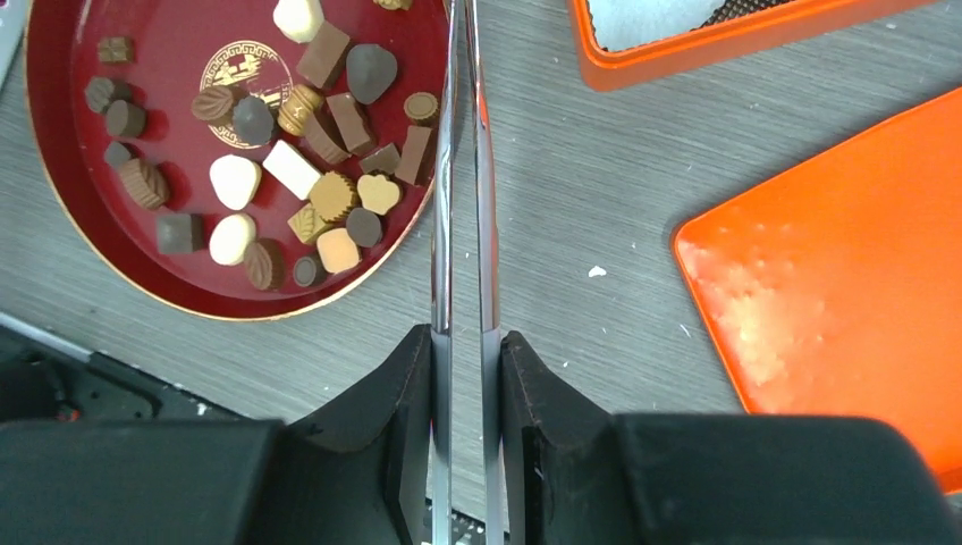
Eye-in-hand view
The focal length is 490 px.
Input: the chocolate at pixel [322, 61] broader than 40mm
(yes/no)
Output: No
Input: Straight-line distance, the red plate at pixel [205, 40] to the orange lid at pixel [819, 261], in millimetres? Roughly is fine.
Output: 415mm
Input: Identify whichever of the orange lid at pixel [819, 261] and the red plate at pixel [205, 40] lies farther from the camera.
Output: The red plate
Input: What is the real-world size of the chocolate at pixel [322, 61] at its longest, in millimetres? Roughly is fine.
Output: 36mm
